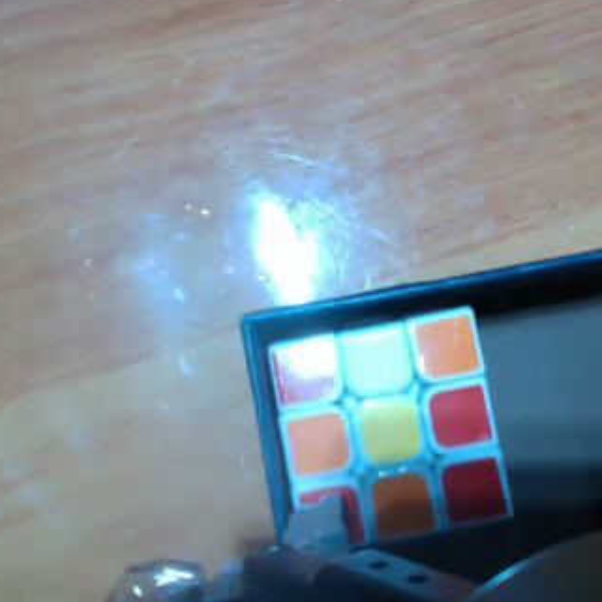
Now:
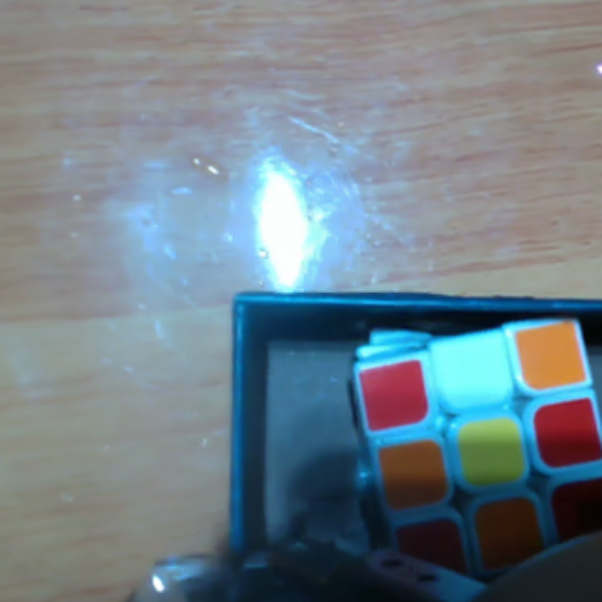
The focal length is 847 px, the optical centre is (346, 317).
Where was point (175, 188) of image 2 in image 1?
[173, 235]
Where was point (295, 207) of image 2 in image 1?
[285, 229]
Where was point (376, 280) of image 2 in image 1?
[370, 280]
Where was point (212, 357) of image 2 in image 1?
[237, 379]
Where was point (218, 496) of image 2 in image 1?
[267, 504]
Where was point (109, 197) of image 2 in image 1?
[116, 255]
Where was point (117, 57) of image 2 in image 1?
[99, 129]
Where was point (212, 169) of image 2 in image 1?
[204, 211]
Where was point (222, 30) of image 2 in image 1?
[187, 86]
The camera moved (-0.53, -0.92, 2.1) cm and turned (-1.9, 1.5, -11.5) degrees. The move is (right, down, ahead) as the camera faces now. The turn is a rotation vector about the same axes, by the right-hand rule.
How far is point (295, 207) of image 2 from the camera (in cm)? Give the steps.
Match in image 1: (285, 229)
Lens distortion: small
Without the rotation = (285, 229) rotated by (1.9, -1.5, 11.5) degrees = (284, 188)
Disparity in y = 188 - 207 = -19 px
Pixels from centre = 188 - 317 = -129 px
Depth = (focal length * move down - pixels from centre * move ahead) / disparity = (847 * (-0.92) - (-129) * 2.1) / (-19) = (-779.24 - (-270.9)) / (-19) = -508.34 / (-19) = 26.8 cm
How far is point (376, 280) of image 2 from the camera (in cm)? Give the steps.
Match in image 1: (370, 280)
Lens distortion: small
Without the rotation = (370, 280) rotated by (1.9, -1.5, 11.5) degrees = (358, 255)
Disparity in y = 255 - 280 = -25 px
Pixels from centre = 255 - 317 = -62 px
Depth = (focal length * move down - pixels from centre * move ahead) / disparity = (847 * (-0.92) - (-62) * 2.1) / (-25) = (-779.24 - (-130.2)) / (-25) = -649.04 / (-25) = 26.0 cm
